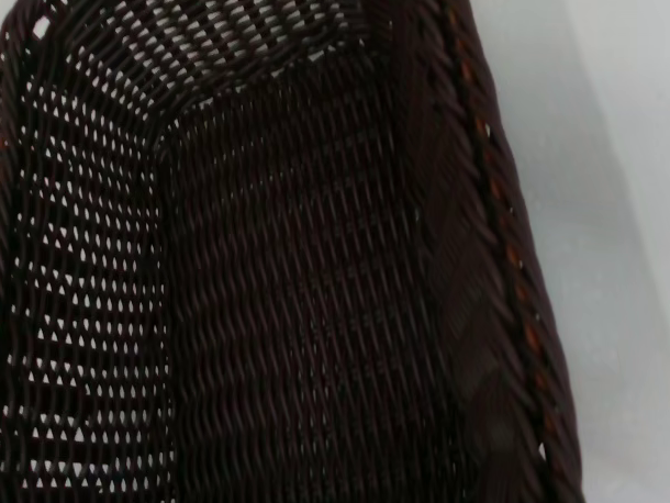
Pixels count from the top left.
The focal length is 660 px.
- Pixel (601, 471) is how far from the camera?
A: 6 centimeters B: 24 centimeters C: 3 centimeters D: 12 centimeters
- B
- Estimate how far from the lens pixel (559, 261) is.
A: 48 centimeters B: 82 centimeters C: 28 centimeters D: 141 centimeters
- C
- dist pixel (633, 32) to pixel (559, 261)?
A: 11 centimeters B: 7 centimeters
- A
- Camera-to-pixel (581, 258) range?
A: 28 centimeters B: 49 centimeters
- A
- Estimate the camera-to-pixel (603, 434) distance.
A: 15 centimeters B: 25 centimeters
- B
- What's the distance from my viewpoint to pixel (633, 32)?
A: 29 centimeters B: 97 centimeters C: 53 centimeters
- A
